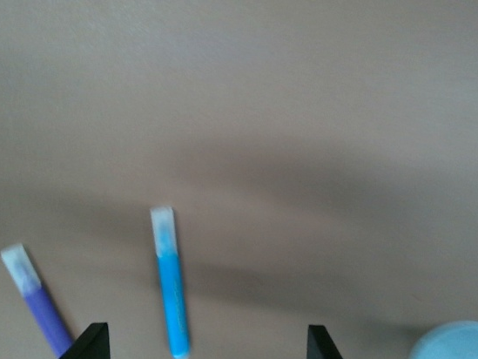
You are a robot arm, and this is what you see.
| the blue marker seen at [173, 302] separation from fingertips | 10.8 cm |
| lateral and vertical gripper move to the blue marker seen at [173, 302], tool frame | left: 3.6 cm / down: 2.4 cm |
